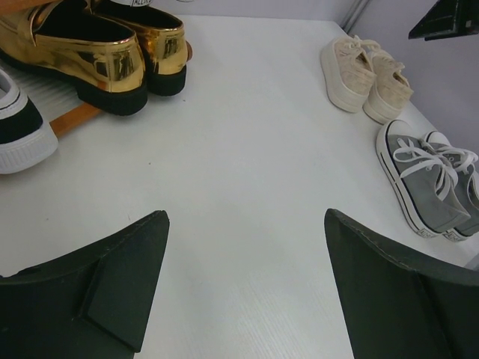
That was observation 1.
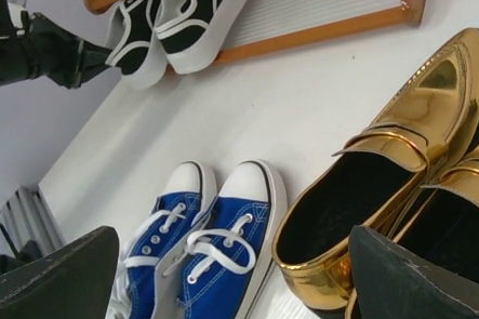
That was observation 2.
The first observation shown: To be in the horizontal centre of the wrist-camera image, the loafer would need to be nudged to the right.
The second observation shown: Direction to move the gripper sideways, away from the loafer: left.
